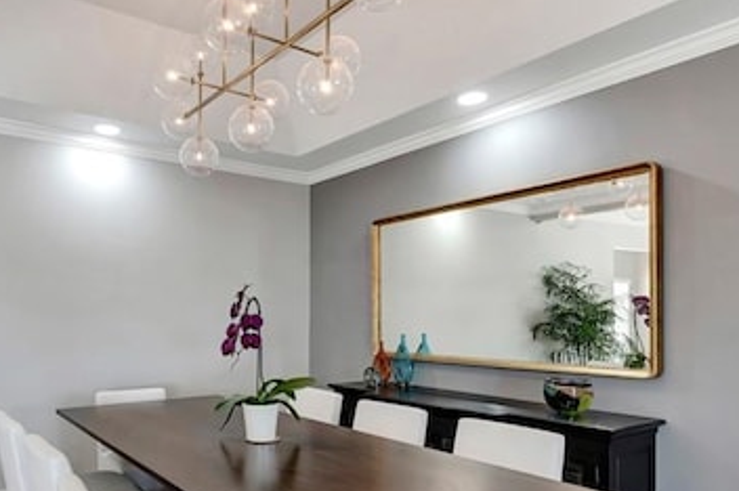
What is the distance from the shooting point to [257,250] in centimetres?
479

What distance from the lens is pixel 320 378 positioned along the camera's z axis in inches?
194

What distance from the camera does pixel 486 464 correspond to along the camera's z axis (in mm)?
2030

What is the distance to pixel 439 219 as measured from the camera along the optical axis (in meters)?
4.11

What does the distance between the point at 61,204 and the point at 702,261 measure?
3.78 metres

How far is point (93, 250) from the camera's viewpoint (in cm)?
382

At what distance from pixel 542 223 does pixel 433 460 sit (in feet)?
6.13

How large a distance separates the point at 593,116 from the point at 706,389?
4.96ft

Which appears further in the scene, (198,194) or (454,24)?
(198,194)

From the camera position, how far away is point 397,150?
441cm

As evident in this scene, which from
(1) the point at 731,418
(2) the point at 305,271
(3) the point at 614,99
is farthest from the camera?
(2) the point at 305,271

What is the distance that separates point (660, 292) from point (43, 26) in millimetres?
3564

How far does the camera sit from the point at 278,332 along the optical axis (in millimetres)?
4853

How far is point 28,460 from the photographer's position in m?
1.70

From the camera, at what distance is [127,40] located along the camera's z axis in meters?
3.35

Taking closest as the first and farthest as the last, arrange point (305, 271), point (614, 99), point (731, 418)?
point (731, 418)
point (614, 99)
point (305, 271)

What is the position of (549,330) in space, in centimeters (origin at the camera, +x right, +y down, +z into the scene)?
(100, 51, 342)

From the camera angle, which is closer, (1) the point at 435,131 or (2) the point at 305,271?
(1) the point at 435,131

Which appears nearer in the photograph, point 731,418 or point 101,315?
point 731,418

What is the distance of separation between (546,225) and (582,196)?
24 centimetres

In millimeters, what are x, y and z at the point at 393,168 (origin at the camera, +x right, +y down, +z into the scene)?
(144, -559, 4505)

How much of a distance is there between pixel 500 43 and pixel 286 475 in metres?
2.40

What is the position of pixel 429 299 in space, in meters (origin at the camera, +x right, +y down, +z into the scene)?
(0.39, 0.40, 4.11)
